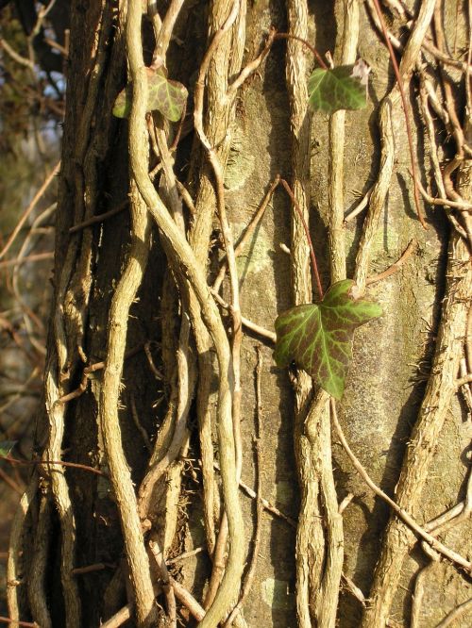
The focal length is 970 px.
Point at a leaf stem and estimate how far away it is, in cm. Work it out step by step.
Pixel: (307, 235)
Endpoints: (284, 179), (322, 298)
Apparent size = √((322 - 284)² + (298 - 179)²) = 125 px
True size ≈ 6.0 cm
Depth = focal length × true size / apparent size = 970 × 6.0 / 125 = 46.6 cm
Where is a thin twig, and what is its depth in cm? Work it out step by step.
Pixel: (258, 493)
Endpoints: (227, 627), (260, 348)
Apparent size = √((260 - 227)² + (627 - 348)²) = 281 px
True size ≈ 13.8 cm
Depth = focal length × true size / apparent size = 970 × 13.8 / 281 = 47.6 cm
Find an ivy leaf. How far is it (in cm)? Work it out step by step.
Pixel: (324, 335)
Endpoints: (302, 368), (353, 282)
Apparent size = √((353 - 302)² + (368 - 282)²) = 100 px
True size ≈ 4.7 cm
Depth = focal length × true size / apparent size = 970 × 4.7 / 100 = 45.6 cm
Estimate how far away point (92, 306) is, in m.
0.522
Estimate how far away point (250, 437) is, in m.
0.484
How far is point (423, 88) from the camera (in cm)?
48.6
